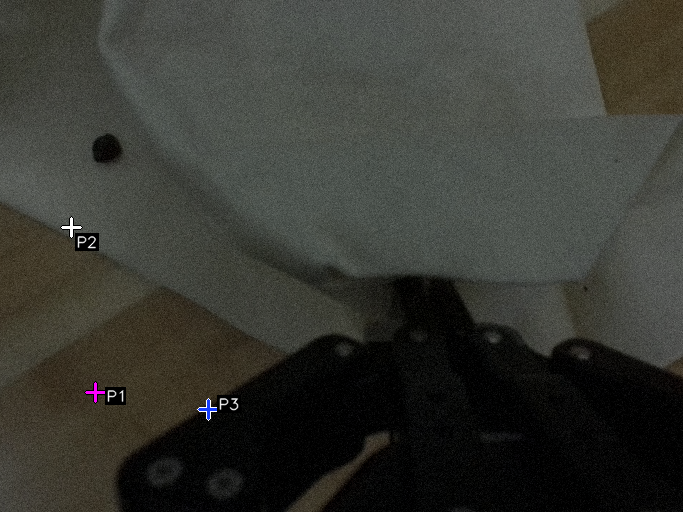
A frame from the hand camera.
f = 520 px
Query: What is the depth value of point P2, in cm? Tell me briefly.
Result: The distance between the lens and point P2 is 24.8 centimetres.
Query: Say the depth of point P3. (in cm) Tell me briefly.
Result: The estimated depth of point P3 from the camera is 9.7 centimetres.
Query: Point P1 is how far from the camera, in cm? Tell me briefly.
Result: Point P1 sits 26.5 centimetres from the camera.
